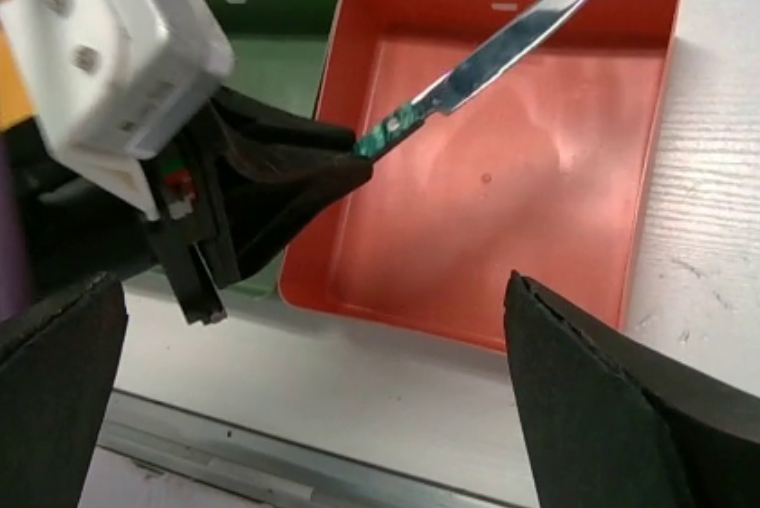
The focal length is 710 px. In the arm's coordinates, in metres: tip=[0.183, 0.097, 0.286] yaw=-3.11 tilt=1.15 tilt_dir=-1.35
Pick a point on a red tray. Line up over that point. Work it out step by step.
Red tray: pixel (526, 181)
Spot straight below the gripper: (531, 341)
Offset right in the image: about 0.002 m
Offset up in the image: about 0.092 m
Image right, in the arm's axes = (cos(yaw), sin(yaw)) = (cos(-3.11), sin(-3.11)) = (-1.000, -0.032)
Image up, in the arm's axes = (-sin(yaw), cos(yaw)) = (0.032, -1.000)
Move = offset right * image right + offset up * image up = 0.002 * (-1.000, -0.032) + 0.092 * (0.032, -1.000) = (0.001, -0.092) m
Goal = tip + move = (0.183, 0.097) + (0.001, -0.092) = (0.184, 0.005) m
Length of the move = sqrt(0.001^2 + (-0.092)^2) = 0.092 m
Lined up before moving (within 0.02 m)? 0.092 >= 0.02, so no
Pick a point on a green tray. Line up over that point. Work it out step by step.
Green tray: pixel (277, 18)
Spot straight below the gripper: (531, 341)
Offset right in the image: about -0.156 m
Offset up in the image: about 0.219 m
Image right, in the arm's axes = (cos(yaw), sin(yaw)) = (cos(-3.11), sin(-3.11)) = (-1.000, -0.032)
Image up, in the arm's axes = (-sin(yaw), cos(yaw)) = (0.032, -1.000)
Move = offset right * image right + offset up * image up = -0.156 * (-1.000, -0.032) + 0.219 * (0.032, -1.000) = (0.163, -0.214) m
Goal = tip + move = (0.183, 0.097) + (0.163, -0.214) = (0.346, -0.117) m
Length of the move = sqrt(0.163^2 + (-0.214)^2) = 0.269 m
Lined up before moving (within 0.02 m)? 0.269 >= 0.02, so no
